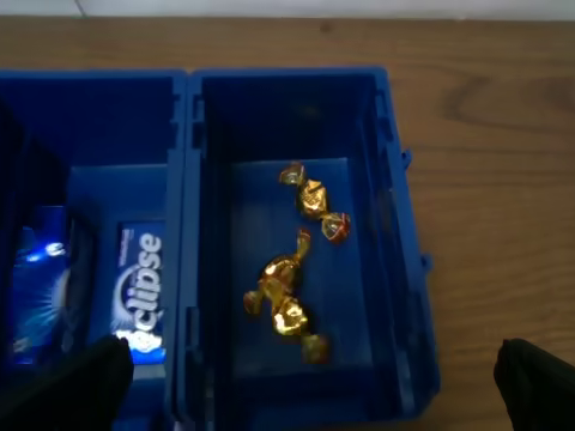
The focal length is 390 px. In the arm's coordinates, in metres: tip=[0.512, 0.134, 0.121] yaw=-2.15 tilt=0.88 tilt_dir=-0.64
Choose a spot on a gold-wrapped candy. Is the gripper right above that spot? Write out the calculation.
Gold-wrapped candy: at (313, 205)
Where the gripper would land: (299, 360)
Error right in the image ≈ 0.004 m
Error up in the image ≈ 0.091 m
Image right, in the arm's axes = (cos(yaw), sin(yaw)) = (cos(-2.15), sin(-2.15)) = (-0.547, -0.837)
Image up, in the arm's axes = (-sin(yaw), cos(yaw)) = (0.837, -0.547)
Move = error right · image right + error up · image up = 0.004 · (-0.547, -0.837) + 0.091 · (0.837, -0.547) = (0.074, -0.053) m
Goal = tip + move = (0.512, 0.134) + (0.074, -0.053) = (0.586, 0.081) m
Distance to move = √(0.074² + (-0.053)²) = 0.091 m
Lined up (within 0.02 m)? 0.091 ≥ 0.02, so no
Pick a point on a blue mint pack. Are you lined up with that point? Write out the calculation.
Blue mint pack: at (137, 313)
Where the gripper would land: (299, 360)
Error right in the image ≈ -0.083 m
Error up in the image ≈ 0.019 m
Image right, in the arm's axes = (cos(yaw), sin(yaw)) = (cos(-2.15), sin(-2.15)) = (-0.547, -0.837)
Image up, in the arm's axes = (-sin(yaw), cos(yaw)) = (0.837, -0.547)
Move = error right · image right + error up · image up = -0.083 · (-0.547, -0.837) + 0.019 · (0.837, -0.547) = (0.061, 0.059) m
Goal = tip + move = (0.512, 0.134) + (0.061, 0.059) = (0.573, 0.193) m
Distance to move = √(0.061² + 0.059²) = 0.085 m
Lined up (within 0.02 m)? 0.085 ≥ 0.02, so no
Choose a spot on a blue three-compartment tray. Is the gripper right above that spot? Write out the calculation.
Blue three-compartment tray: at (153, 150)
Where the gripper would land: (299, 360)
Error right in the image ≈ -0.095 m
Error up in the image ≈ 0.117 m
Image right, in the arm's axes = (cos(yaw), sin(yaw)) = (cos(-2.15), sin(-2.15)) = (-0.547, -0.837)
Image up, in the arm's axes = (-sin(yaw), cos(yaw)) = (0.837, -0.547)
Move = error right · image right + error up · image up = -0.095 · (-0.547, -0.837) + 0.117 · (0.837, -0.547) = (0.150, 0.016) m
Goal = tip + move = (0.512, 0.134) + (0.150, 0.016) = (0.662, 0.150) m
Distance to move = √(0.150² + 0.016²) = 0.151 m
Lined up (within 0.02 m)? 0.151 ≥ 0.02, so no
